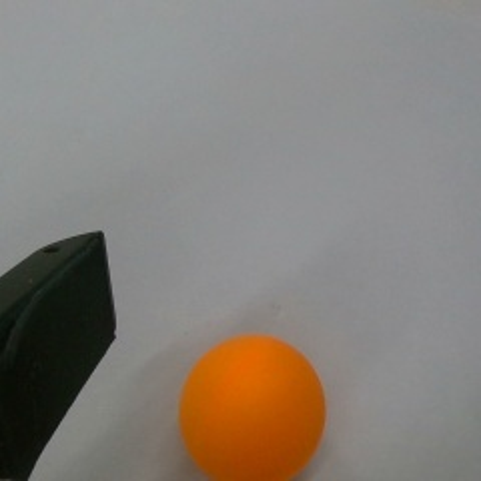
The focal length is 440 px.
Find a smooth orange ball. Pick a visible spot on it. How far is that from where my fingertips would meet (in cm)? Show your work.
Where the fingertips would meet: pixel (319, 248), depth: about 11.2 cm
Smooth orange ball: pixel (253, 397), depth: about 10.9 cm
Forward = object depth - fingertip depth = 10.9 - 11.2 = -0.3 cm
Right of the fingertips: about -1.7 cm
Down from the fingertips: about 3.7 cm
Distance = sqrt(forward^2 + right^2 + down^2) = sqrt((-0.3)^2 + (-1.7)^2 + 3.7^2) = 4.1 cm
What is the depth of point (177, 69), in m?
0.231
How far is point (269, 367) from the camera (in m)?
0.113
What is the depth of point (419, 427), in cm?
14.6
